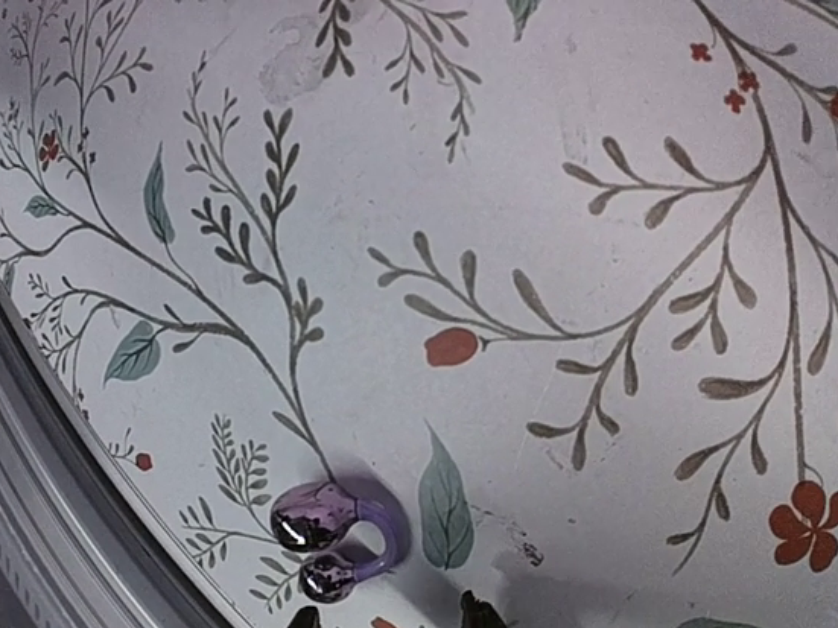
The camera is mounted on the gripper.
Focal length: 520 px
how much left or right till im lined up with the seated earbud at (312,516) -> left 16 mm
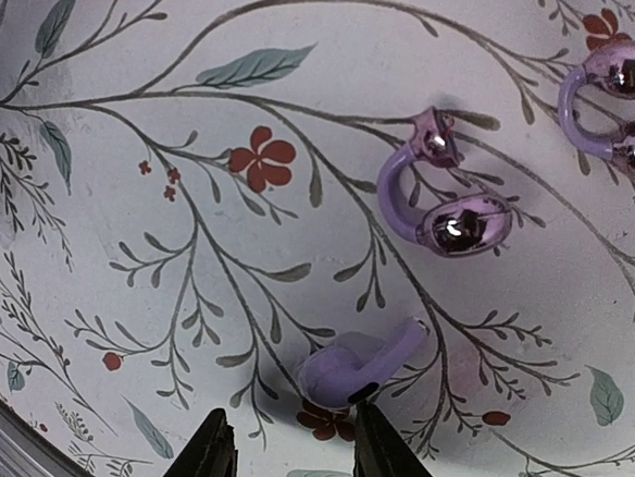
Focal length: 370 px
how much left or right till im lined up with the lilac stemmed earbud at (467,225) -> right 30 mm
